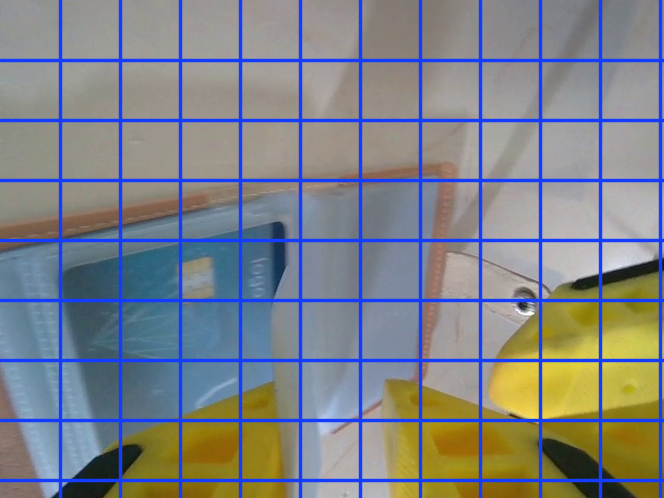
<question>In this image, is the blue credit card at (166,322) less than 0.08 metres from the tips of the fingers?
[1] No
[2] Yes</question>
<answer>2</answer>
